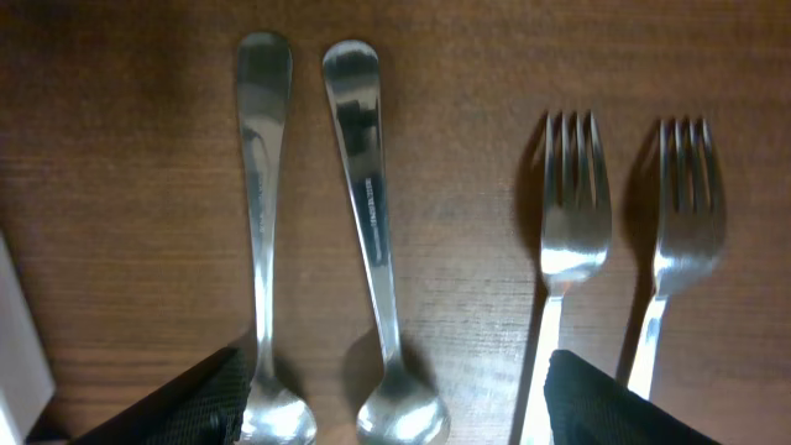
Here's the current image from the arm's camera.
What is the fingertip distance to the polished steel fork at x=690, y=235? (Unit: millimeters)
It measures 132 mm.
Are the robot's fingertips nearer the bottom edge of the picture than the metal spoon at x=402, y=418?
No.
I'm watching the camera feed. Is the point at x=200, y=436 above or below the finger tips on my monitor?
In the 2D image, the point at x=200, y=436 is below the finger tips.
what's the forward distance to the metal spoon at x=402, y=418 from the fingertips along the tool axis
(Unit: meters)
0.057 m forward.
